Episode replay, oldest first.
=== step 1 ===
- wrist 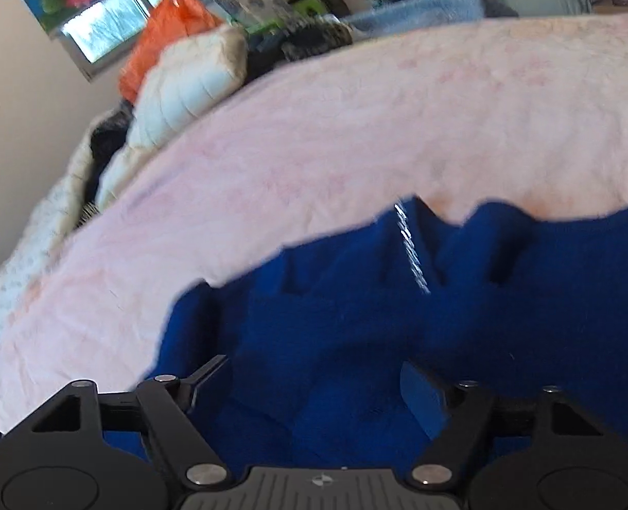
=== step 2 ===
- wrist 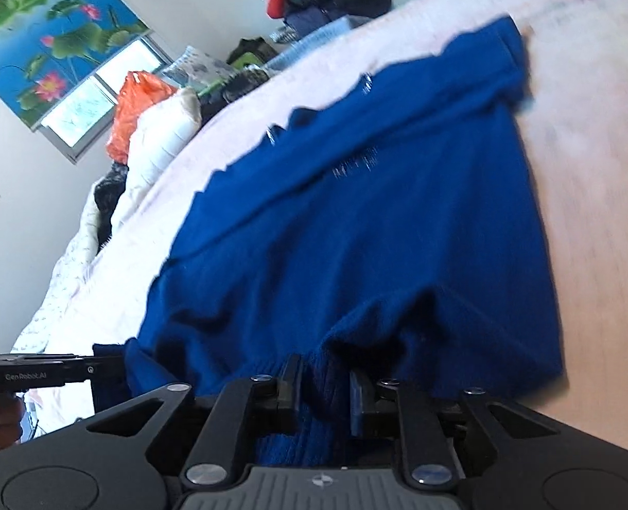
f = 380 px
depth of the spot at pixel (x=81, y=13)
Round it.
around 199 cm
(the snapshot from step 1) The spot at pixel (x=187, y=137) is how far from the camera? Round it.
around 71 cm
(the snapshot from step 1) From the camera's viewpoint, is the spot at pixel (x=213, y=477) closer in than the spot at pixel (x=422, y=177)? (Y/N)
Y
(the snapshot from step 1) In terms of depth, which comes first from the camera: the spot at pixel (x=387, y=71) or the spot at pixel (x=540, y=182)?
the spot at pixel (x=540, y=182)
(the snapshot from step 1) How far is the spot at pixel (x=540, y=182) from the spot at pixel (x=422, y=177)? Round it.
around 10 cm
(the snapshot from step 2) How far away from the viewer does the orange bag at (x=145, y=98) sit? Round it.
around 127 cm
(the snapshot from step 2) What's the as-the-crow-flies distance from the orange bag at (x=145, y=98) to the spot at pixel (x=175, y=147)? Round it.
around 44 cm
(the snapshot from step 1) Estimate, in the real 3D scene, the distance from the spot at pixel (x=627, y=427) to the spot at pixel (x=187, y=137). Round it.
around 78 cm
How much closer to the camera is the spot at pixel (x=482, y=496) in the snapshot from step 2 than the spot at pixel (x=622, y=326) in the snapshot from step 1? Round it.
8 cm
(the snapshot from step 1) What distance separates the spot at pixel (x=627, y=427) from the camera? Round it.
around 10 cm
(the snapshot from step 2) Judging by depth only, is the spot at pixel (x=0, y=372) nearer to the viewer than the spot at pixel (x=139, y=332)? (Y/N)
Y
